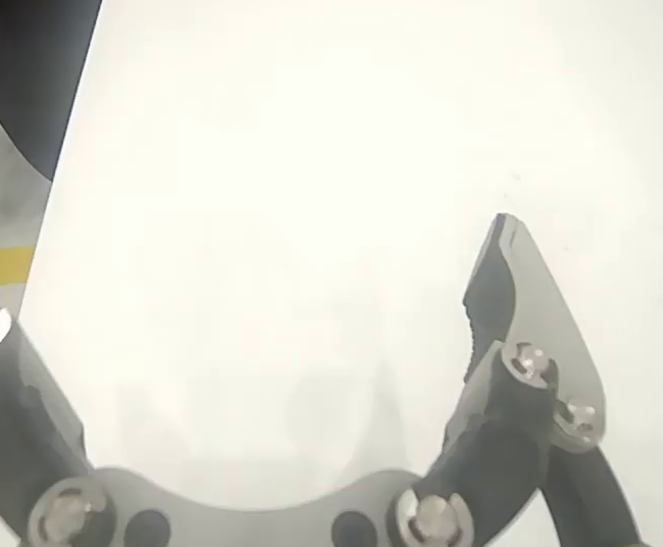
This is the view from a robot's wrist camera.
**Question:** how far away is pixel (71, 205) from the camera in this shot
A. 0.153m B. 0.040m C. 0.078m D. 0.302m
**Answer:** D. 0.302m

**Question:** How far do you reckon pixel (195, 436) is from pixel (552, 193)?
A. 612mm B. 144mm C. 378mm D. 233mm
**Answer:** D. 233mm

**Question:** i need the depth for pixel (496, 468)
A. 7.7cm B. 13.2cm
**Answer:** A. 7.7cm

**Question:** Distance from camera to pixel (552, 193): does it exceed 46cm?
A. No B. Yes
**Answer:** A. No

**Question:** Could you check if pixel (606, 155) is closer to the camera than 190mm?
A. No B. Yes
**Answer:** A. No

